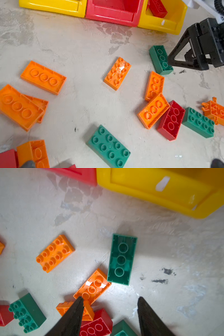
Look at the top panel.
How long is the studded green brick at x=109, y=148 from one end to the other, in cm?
6
